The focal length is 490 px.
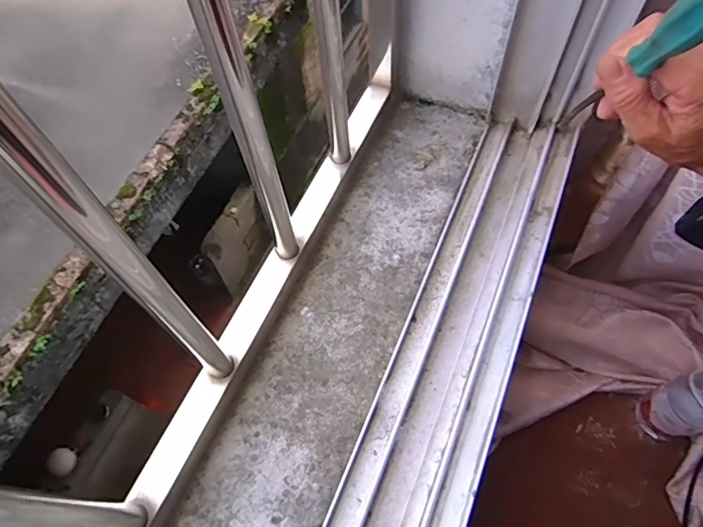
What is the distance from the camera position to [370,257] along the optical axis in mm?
445

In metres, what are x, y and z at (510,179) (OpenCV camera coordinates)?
(0.150, -0.080, 0.459)

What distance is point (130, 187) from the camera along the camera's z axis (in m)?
2.67

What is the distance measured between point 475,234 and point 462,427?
17.4cm

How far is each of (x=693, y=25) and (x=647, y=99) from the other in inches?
3.60

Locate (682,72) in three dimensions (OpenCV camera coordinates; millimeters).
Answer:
(190, -110, 280)

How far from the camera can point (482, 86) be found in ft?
1.62

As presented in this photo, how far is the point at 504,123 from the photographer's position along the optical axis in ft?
1.61

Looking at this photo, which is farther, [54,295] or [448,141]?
[54,295]

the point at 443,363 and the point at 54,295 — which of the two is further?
the point at 54,295

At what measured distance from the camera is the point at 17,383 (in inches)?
86.59

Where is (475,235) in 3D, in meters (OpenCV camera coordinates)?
(0.111, -0.025, 0.438)

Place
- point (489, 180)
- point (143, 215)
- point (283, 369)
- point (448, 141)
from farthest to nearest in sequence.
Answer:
1. point (143, 215)
2. point (448, 141)
3. point (489, 180)
4. point (283, 369)

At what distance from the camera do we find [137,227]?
2.72 meters

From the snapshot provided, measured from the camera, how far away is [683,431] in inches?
22.47

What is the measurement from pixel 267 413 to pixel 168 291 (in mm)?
156

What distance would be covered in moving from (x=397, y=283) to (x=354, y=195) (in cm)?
10.9

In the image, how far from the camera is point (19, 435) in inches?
89.44

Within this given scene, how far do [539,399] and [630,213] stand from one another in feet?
0.83

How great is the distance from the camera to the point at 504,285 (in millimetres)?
395

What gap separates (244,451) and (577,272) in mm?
594

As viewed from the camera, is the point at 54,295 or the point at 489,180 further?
the point at 54,295

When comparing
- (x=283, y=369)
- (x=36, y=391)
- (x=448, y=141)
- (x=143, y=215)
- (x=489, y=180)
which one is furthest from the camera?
(x=143, y=215)
